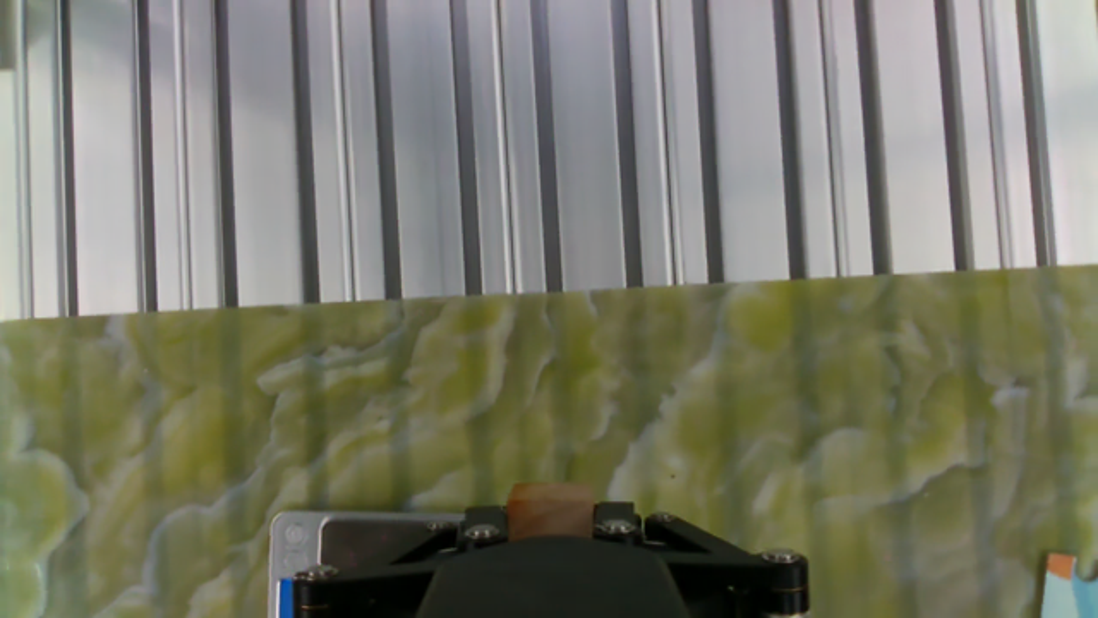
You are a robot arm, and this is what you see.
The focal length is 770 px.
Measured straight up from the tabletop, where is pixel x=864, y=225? 0.0 cm.
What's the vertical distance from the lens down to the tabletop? 37.4 cm.
